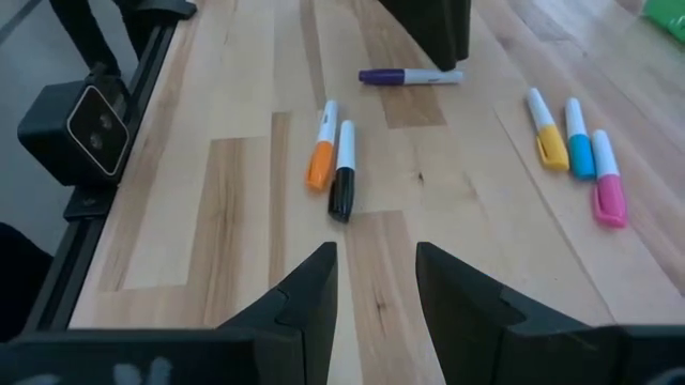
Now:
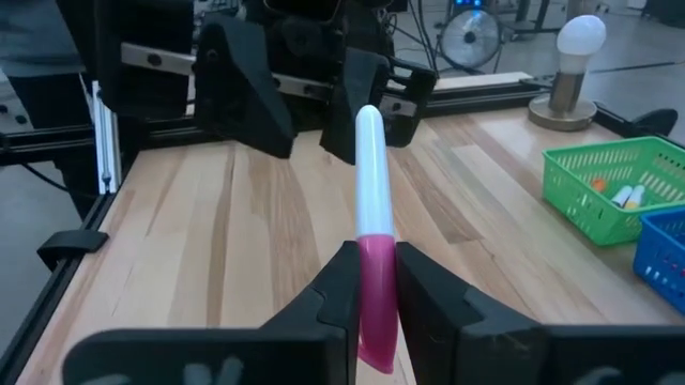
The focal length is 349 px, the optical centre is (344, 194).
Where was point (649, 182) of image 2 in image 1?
out of view
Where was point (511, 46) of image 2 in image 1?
out of view
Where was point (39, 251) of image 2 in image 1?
[134, 12]
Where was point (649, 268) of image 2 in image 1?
out of view
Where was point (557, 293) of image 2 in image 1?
[649, 83]
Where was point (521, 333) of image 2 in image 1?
on the gripper
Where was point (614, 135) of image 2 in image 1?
out of view
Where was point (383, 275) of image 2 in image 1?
moved
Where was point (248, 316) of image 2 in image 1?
[349, 73]
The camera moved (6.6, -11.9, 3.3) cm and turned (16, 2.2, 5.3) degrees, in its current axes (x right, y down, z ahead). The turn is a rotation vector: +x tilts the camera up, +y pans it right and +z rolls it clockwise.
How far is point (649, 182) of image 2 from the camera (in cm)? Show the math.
Match in image 1: out of view, so can't triangulate
Depth by eye ~ 41.0 cm
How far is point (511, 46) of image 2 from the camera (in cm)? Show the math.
Match in image 1: out of view, so can't triangulate
Depth by eye ~ 397.9 cm
